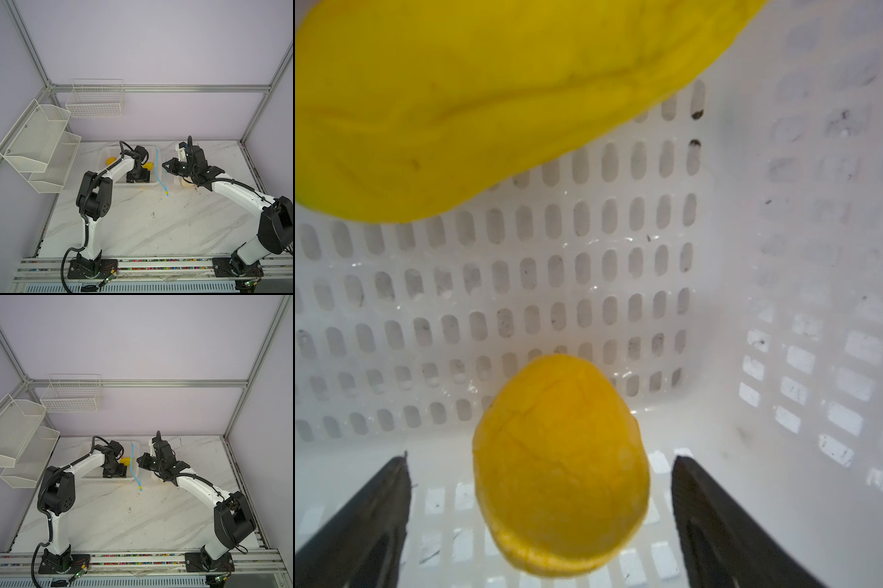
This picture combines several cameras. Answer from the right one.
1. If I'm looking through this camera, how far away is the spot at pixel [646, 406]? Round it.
roughly 0.15 m
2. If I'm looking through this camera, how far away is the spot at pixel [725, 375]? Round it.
roughly 0.15 m
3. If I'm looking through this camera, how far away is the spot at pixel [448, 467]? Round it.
roughly 0.13 m
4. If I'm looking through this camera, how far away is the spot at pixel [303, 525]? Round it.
roughly 0.13 m
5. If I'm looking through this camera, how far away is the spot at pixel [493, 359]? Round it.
roughly 0.13 m
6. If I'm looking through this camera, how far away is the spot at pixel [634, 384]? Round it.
roughly 0.14 m
